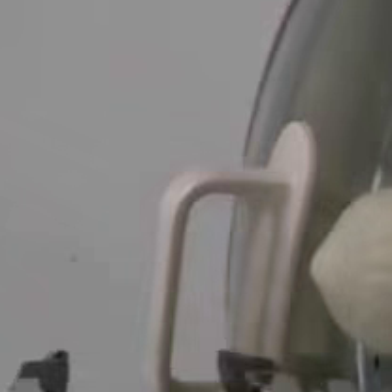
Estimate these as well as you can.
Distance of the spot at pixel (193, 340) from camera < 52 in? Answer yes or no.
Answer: yes
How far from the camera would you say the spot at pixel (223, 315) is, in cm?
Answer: 56.1 cm
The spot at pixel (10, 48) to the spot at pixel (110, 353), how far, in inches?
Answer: 10.9 in
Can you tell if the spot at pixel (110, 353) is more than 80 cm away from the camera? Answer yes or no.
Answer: no
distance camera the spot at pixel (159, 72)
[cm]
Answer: 52.0 cm
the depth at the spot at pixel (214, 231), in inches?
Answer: 21.6 in
